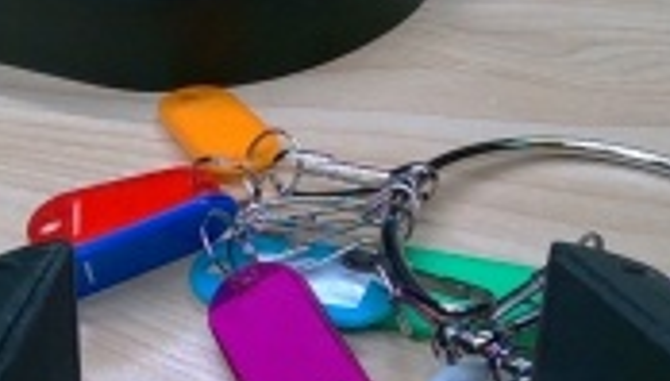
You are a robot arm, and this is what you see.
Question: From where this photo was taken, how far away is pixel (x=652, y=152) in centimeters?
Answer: Roughly 20.7 centimeters.

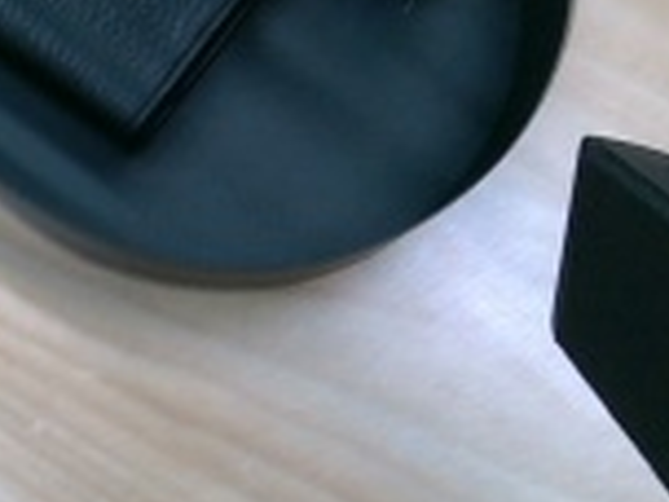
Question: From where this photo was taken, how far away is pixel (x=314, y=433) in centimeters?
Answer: Roughly 21.2 centimeters.

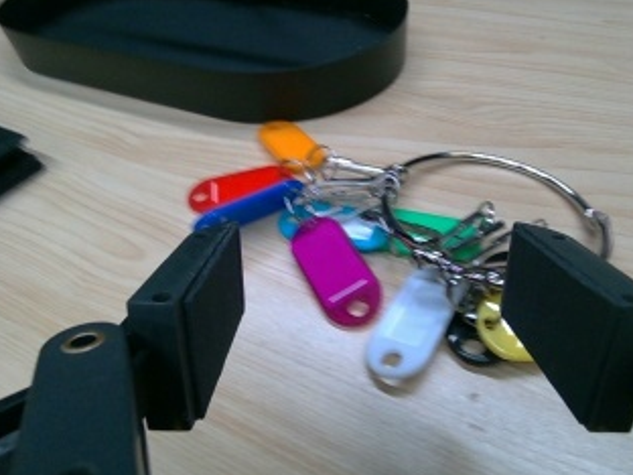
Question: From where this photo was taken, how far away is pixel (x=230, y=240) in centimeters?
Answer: Roughly 9.1 centimeters.

